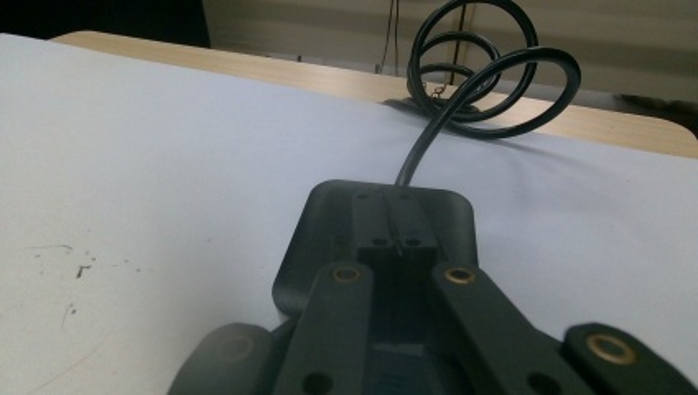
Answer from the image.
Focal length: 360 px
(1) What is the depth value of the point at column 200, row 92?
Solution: Close to 332 millimeters.
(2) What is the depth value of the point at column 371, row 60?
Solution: Close to 1432 millimeters.
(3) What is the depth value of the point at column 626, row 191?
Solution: Close to 216 millimeters.
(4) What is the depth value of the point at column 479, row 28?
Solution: Close to 1236 millimeters.
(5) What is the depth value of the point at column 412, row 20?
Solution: Close to 1280 millimeters.
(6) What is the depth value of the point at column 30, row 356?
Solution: Close to 148 millimeters.
